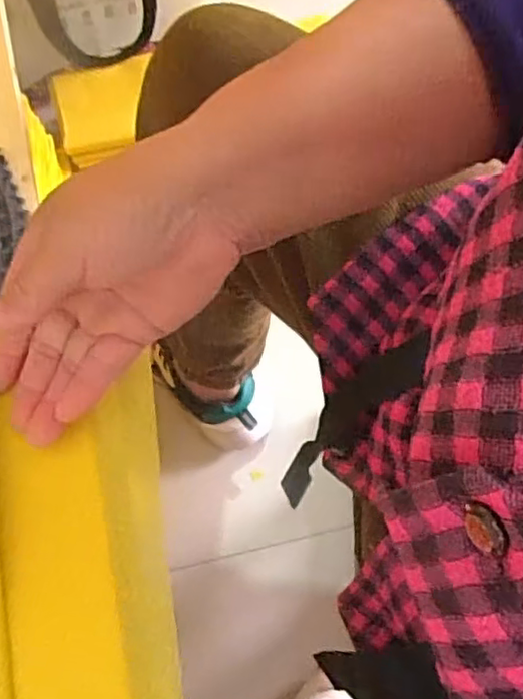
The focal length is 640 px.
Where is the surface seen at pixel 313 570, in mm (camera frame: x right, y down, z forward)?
(62, 271, 750)

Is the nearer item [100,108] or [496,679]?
[496,679]

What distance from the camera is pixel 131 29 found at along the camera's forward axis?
93.6 centimetres

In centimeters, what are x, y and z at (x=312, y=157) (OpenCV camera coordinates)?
(2.0, -7.3, 26.7)

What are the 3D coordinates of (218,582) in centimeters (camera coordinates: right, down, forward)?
(-5.3, 28.9, 75.7)

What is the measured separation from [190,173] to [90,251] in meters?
0.049

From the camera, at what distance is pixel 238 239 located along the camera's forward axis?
0.920 ft

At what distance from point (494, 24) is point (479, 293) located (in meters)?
0.137

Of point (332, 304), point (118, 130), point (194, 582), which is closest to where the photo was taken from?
point (332, 304)

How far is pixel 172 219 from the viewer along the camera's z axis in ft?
0.853

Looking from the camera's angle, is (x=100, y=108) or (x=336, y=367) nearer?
(x=336, y=367)

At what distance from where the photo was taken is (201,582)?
0.758m

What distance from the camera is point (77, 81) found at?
895mm

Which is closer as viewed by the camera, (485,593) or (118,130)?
(485,593)

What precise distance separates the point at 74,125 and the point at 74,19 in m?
0.139

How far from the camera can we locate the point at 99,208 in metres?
0.258

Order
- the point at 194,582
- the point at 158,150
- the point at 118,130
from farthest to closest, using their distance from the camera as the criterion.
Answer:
the point at 118,130 > the point at 194,582 > the point at 158,150

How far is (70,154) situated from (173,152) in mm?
654

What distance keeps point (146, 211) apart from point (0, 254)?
0.683 feet

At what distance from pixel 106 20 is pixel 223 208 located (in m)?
0.764

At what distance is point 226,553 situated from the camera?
76.6 centimetres

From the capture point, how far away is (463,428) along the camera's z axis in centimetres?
18.0

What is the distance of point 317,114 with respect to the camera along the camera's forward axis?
0.259 metres
